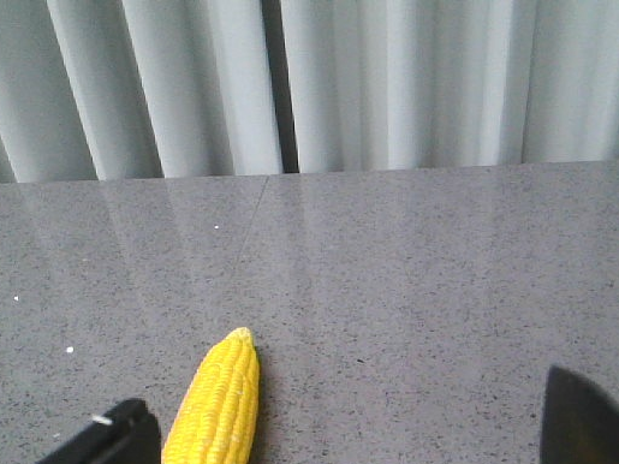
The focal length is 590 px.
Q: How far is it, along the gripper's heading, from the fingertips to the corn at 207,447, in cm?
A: 16.6 cm.
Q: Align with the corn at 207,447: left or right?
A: Left.
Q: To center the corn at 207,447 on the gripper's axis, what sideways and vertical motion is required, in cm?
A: Left: 7.7 cm and down: 12.7 cm.
